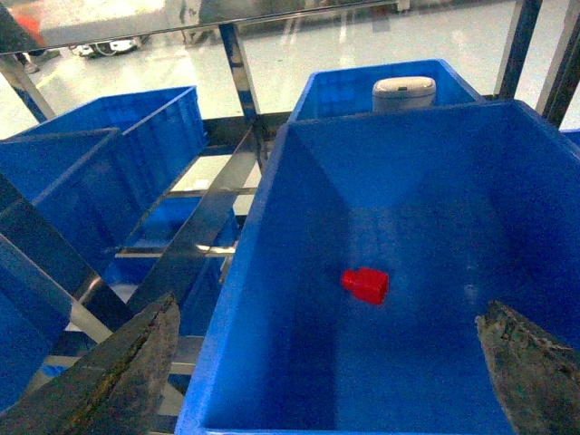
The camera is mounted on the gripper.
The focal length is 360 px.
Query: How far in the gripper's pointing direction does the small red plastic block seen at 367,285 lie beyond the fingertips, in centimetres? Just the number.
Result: 28.7
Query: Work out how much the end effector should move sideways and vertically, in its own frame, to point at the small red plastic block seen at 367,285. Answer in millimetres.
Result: right by 78, down by 228
